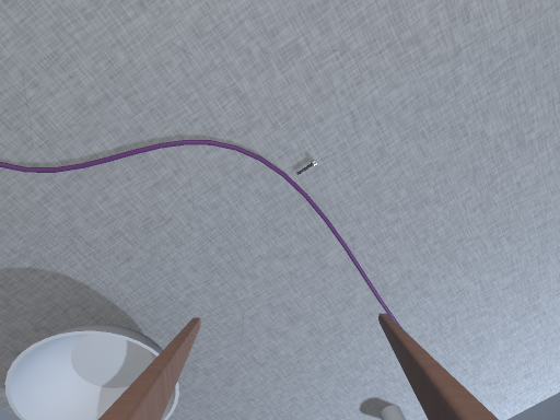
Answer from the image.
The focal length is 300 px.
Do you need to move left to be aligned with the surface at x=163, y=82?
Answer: Yes.
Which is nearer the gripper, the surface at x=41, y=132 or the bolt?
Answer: The bolt.
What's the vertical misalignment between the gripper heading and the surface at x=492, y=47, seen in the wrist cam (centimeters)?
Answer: 15.8 centimeters up.
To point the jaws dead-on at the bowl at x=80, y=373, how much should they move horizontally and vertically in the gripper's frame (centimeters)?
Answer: 19.5 centimeters to the left, 12.5 centimeters down.
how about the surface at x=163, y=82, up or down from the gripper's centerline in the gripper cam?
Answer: Up.
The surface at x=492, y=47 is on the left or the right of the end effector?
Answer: Right.
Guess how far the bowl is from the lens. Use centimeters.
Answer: Approximately 27.9 centimeters.
